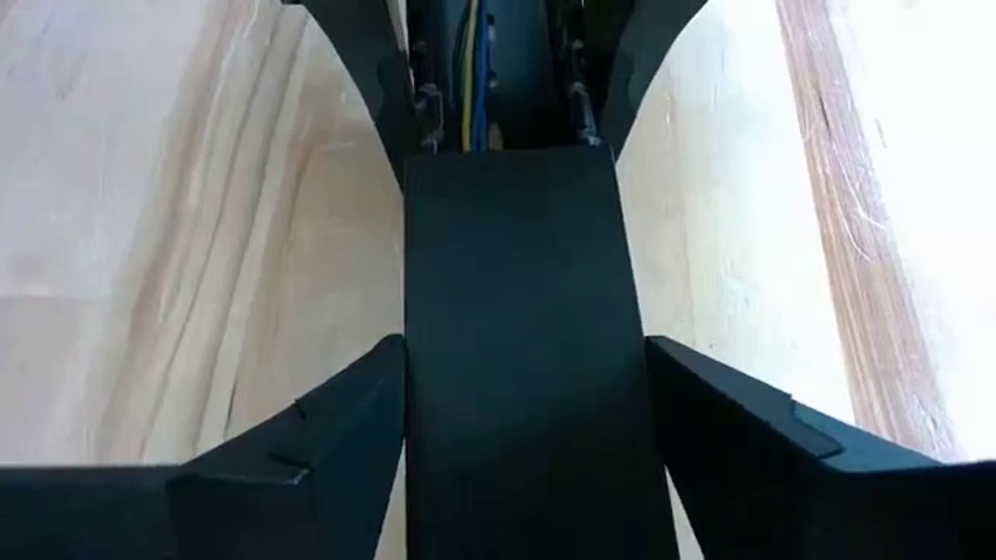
Operator: Need the left-right offset of the flat cover located at (522,343) wrt the fingertips. (in meters)
Robot: left 0.006 metres
Operator: what is distance of the flat cover located at (522,343) to the camera
(in meters)
Robot: 0.095 metres
Operator: In the end effector frame, what up/down move lines me up with the flat cover located at (522,343)? (in meters)
Robot: up 0.011 metres
